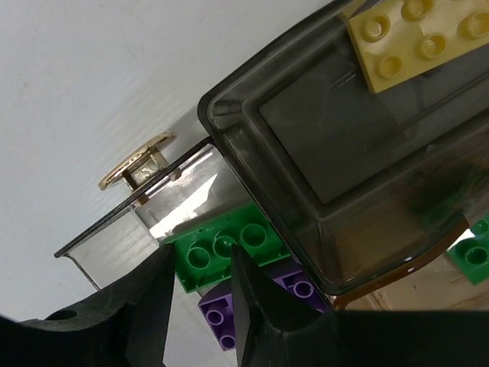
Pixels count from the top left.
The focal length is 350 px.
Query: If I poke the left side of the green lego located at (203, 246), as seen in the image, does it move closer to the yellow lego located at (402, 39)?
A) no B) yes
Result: B
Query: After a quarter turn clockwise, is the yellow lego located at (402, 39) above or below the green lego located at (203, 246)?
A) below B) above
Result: A
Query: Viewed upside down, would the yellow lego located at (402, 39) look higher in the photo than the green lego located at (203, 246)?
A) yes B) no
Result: B
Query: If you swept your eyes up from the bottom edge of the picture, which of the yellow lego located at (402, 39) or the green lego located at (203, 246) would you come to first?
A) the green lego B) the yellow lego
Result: A
